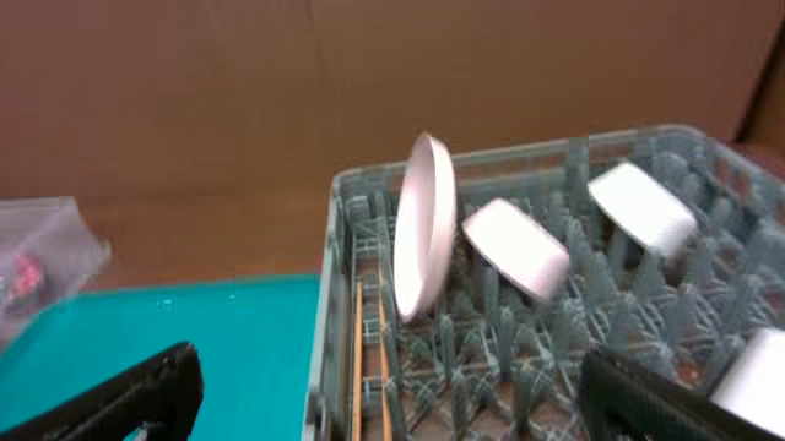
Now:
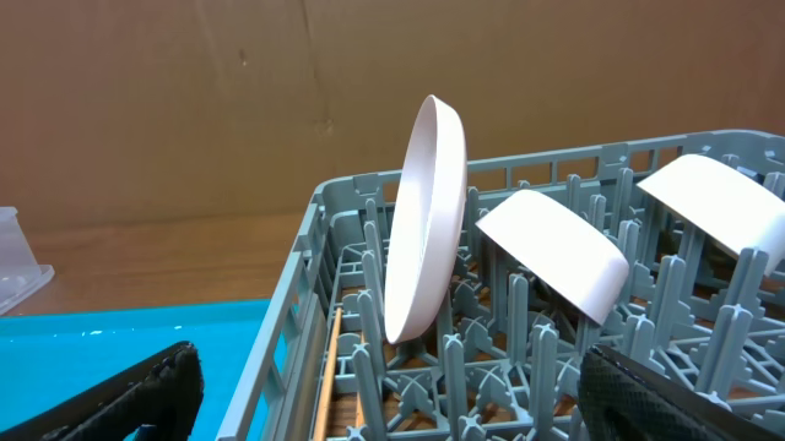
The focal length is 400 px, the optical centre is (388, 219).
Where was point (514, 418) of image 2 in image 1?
[486, 360]
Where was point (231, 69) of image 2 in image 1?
[244, 62]
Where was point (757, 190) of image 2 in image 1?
[666, 200]
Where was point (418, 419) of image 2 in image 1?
[422, 362]
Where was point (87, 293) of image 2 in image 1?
[145, 266]
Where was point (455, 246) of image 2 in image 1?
[448, 261]
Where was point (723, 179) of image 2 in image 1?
[645, 193]
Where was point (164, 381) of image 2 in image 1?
on the gripper
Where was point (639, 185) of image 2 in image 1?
[588, 188]
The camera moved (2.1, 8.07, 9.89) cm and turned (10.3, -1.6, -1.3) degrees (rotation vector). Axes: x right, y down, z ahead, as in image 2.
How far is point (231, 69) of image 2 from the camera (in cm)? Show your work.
In image 1: (244, 62)
Lens distortion: small
Without the rotation = (244, 62) rotated by (-10.3, 1.6, 1.3) degrees = (266, 138)
Parallax in y = 138 - 69 = 69 px
Pixels from centre = 138 - 219 = -81 px
Depth = (focal length × move down - pixels from centre × move ahead) / parallax = (400 × 8.07 - (-81) × 9.89) / 69 = (3228 - (-801.09)) / 69 = 4029.09 / 69 = 58.4 cm
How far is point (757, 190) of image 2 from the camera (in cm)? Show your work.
In image 1: (666, 200)
Lens distortion: small
Without the rotation = (666, 200) rotated by (-10.3, 1.6, 1.3) degrees = (685, 279)
Parallax in y = 279 - 190 = 89 px
Pixels from centre = 279 - 219 = 60 px
Depth = (focal length × move down - pixels from centre × move ahead) / parallax = (400 × 8.07 - 60 × 9.89) / 89 = (3228 - 593.4) / 89 = 2634.6 / 89 = 29.6 cm
